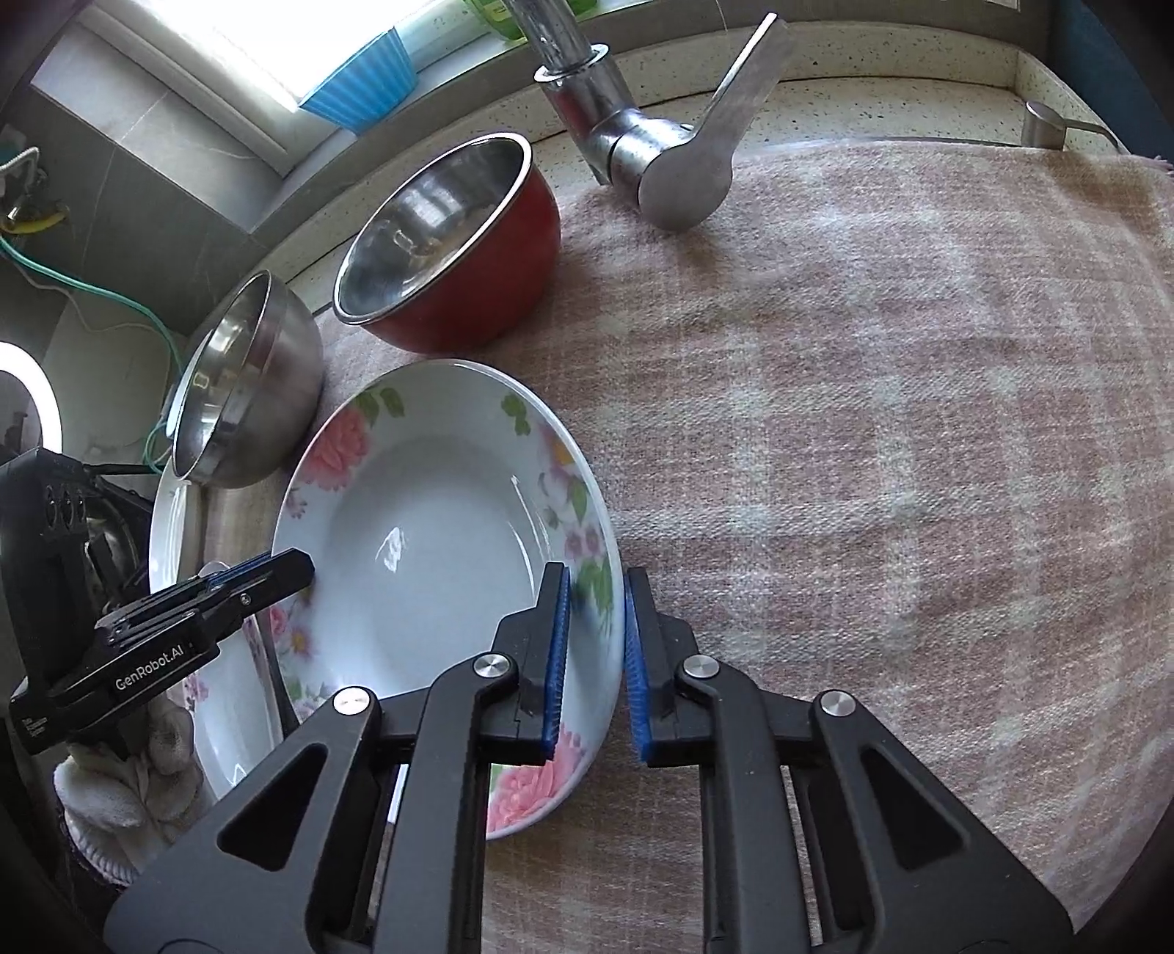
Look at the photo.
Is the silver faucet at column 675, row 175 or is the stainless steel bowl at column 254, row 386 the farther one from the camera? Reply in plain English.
The stainless steel bowl is more distant.
